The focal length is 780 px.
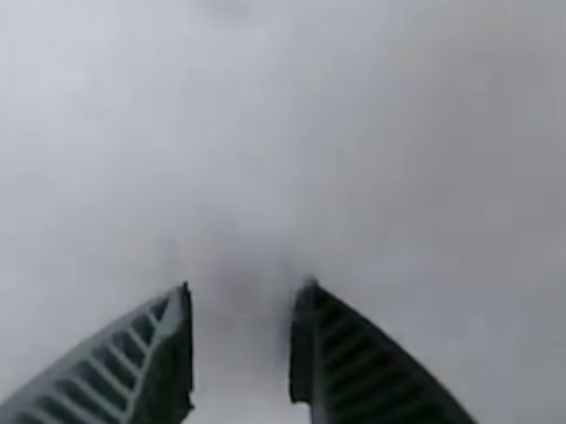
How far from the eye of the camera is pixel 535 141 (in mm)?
133

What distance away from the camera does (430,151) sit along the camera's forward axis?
0.441 ft

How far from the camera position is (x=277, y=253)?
0.459 ft

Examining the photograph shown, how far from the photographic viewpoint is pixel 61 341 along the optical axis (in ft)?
0.48

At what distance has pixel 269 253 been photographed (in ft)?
0.46

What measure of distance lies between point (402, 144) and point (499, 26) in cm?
2.5

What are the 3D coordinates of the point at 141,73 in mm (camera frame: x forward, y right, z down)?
(134, -25, -24)

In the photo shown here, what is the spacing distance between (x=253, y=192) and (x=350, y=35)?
0.104ft

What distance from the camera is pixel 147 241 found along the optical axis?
0.462 feet

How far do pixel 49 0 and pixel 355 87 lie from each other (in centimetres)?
5.5

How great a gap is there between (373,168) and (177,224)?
0.04 meters

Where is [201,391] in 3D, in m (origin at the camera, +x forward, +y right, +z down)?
(0.147, -0.015, 0.033)

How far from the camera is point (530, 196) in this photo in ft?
0.44

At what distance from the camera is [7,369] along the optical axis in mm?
147

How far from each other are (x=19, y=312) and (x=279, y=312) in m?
0.05

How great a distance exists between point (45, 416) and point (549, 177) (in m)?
0.09

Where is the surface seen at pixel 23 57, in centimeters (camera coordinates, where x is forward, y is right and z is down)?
(13.5, -4.6, -2.7)

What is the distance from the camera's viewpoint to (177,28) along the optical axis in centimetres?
13.2
